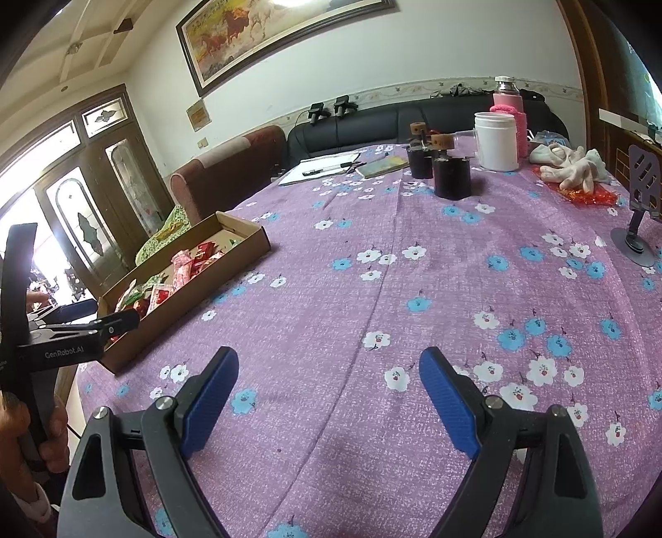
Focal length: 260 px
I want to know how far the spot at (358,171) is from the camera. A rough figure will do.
~53 centimeters
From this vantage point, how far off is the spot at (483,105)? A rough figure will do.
~99 centimeters
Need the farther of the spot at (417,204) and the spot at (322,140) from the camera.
The spot at (322,140)
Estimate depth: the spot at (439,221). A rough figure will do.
~29 centimeters
